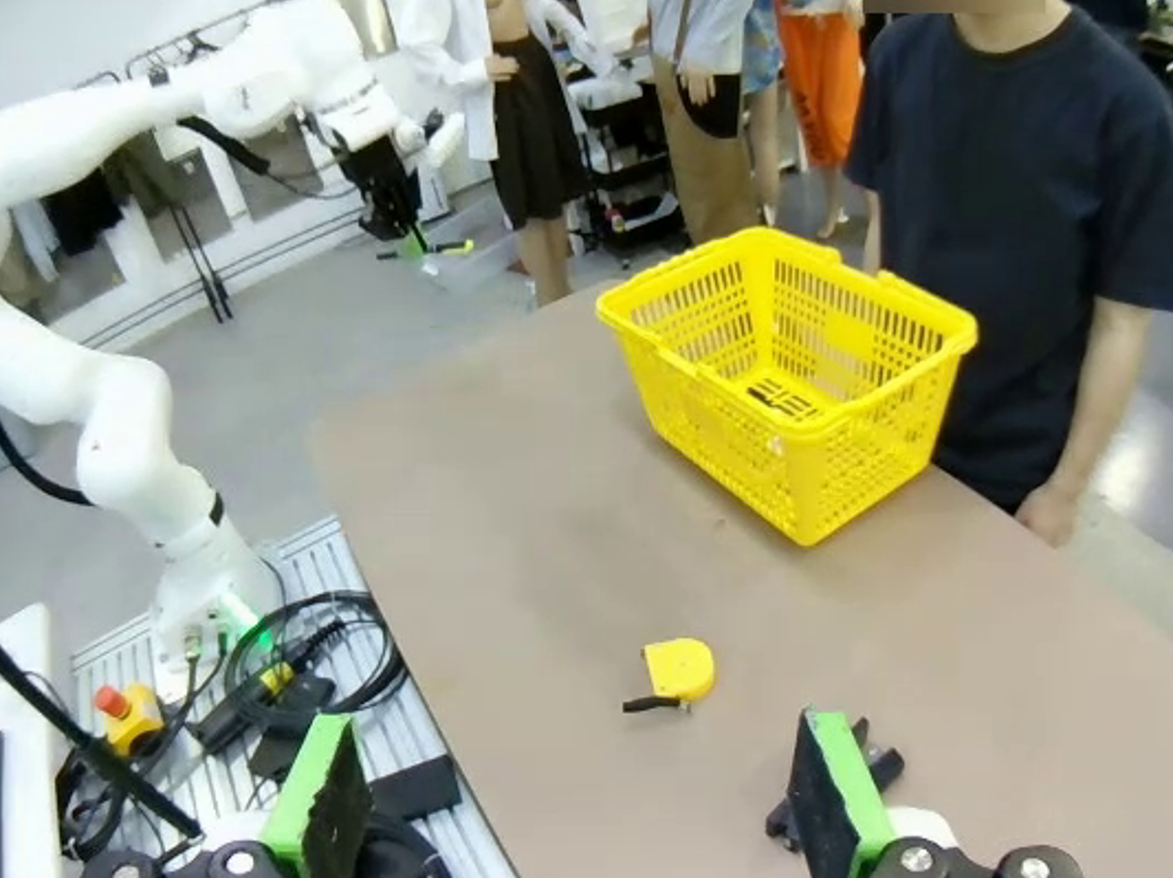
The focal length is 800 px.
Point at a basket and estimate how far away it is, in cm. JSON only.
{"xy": [791, 379], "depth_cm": 104.7}
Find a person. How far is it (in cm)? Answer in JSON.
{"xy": [1022, 203], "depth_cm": 68.2}
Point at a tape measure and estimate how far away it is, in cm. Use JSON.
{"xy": [678, 667], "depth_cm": 71.9}
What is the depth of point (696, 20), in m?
1.88
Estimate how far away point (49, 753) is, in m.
0.87
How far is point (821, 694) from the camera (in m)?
0.67
